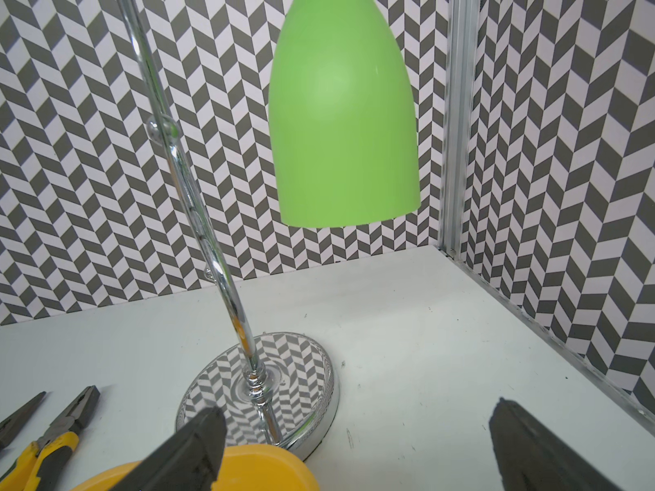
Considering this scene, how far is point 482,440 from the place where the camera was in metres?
0.201

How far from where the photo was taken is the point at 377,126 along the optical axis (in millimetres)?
113

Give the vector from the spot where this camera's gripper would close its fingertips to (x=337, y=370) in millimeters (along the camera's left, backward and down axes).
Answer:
(-7, -189, 68)

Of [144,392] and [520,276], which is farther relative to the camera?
[520,276]

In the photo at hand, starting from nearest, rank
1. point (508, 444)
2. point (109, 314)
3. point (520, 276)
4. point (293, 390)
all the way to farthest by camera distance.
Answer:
1. point (508, 444)
2. point (293, 390)
3. point (520, 276)
4. point (109, 314)

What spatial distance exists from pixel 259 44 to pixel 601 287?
50.8 cm

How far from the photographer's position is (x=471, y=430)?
209mm

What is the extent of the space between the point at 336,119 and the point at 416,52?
42.3 centimetres

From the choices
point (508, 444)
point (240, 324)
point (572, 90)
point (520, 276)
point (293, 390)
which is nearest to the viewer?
point (508, 444)

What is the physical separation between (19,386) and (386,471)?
423mm

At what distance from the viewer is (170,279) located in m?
0.499

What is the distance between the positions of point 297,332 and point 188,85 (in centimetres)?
35.9

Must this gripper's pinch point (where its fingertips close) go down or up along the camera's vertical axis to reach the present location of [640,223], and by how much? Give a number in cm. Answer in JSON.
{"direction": "up", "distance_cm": 7.3}

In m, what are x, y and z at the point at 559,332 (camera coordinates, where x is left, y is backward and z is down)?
(-0.294, -0.330, 0.102)

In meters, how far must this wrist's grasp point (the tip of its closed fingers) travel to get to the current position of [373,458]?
0.150

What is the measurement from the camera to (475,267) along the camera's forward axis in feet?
1.610

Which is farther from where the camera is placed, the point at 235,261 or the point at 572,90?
the point at 235,261

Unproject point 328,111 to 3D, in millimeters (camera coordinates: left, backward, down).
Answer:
(-1, -108, -48)

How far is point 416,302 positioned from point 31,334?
0.566 m

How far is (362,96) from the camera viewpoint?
0.354 feet

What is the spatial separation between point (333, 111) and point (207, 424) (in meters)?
0.113

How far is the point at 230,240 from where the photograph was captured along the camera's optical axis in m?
0.491

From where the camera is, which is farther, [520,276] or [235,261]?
[235,261]

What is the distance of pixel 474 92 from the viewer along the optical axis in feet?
1.430

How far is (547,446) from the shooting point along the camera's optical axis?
0.061 meters

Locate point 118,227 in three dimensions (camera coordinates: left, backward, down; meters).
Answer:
(0.338, -0.462, -0.026)

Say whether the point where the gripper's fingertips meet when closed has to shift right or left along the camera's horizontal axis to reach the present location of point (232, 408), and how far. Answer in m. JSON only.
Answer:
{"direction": "left", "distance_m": 0.084}
